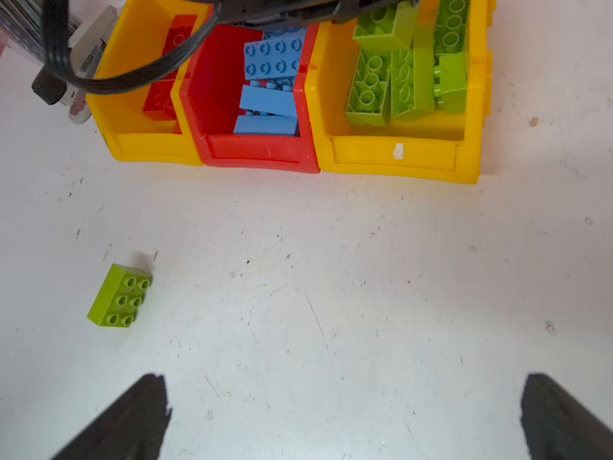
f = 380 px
Question: How far do the fingertips need to slide left or right to match up with the green brick at (119, 298) in cm? Reply in plain English.
Answer: It's 19.4cm left.

Question: I need the distance between the fingertips and the blue brick at (268, 101). (Unit: cm) Reply in plain English.
Answer: I'd put it at 26.5cm.

Question: How far does the camera sit from the yellow bin at (431, 146) in cm? Reply in plain English.
Answer: I'd say 26.3cm.

